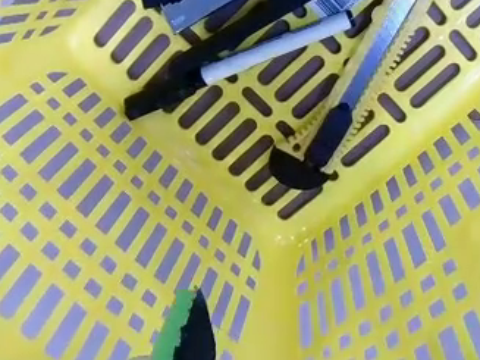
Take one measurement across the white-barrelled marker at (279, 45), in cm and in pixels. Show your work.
Actual size ≈ 8.4 cm
Edge pixels: (201, 76), (352, 17)
Apparent size = sqrt((352 - 201)^2 + (76 - 17)^2) = 162 px
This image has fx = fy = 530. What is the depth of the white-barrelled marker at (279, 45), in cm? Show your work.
Depth = focal length * actual size / apparent size = 530 * 8.4 / 162 = 27.5 cm
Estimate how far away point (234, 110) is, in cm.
30.0
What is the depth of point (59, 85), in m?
0.261
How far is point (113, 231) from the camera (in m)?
0.232
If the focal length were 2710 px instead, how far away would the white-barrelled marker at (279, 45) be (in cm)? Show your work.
Depth = focal length * actual size / apparent size = 2710 * 8.4 / 162 = 140.5 cm
